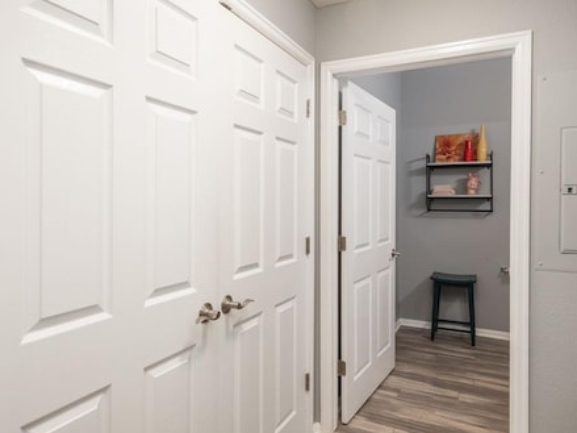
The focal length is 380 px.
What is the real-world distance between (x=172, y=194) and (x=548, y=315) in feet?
5.74

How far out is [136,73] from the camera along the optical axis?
1095 mm

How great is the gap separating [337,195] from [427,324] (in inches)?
96.1

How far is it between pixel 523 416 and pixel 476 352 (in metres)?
1.69

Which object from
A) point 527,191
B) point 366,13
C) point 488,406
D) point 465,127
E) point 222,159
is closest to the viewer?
point 222,159

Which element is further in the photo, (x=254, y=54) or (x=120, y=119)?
(x=254, y=54)

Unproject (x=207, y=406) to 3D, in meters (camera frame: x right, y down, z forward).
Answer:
(-0.29, 0.68, 1.42)

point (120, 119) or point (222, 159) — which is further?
point (222, 159)

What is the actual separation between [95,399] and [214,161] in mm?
805

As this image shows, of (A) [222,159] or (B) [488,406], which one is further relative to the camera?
(B) [488,406]

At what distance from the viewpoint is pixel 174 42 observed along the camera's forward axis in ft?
4.02

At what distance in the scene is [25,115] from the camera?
2.83 ft

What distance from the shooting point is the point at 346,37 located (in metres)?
2.11

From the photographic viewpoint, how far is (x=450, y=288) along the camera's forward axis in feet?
12.4

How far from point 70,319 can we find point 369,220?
6.38ft

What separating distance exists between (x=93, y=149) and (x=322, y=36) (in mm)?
1619

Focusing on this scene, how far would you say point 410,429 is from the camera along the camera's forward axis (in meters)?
2.25

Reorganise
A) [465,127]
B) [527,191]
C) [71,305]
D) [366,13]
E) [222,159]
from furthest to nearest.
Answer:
[465,127]
[366,13]
[527,191]
[222,159]
[71,305]

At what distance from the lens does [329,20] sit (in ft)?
7.07

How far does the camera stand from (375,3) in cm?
204

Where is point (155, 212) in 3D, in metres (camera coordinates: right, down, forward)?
(-0.40, -0.01, 1.19)

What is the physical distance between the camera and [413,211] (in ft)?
12.9

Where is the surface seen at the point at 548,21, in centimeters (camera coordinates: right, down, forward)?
(121, -91, 167)
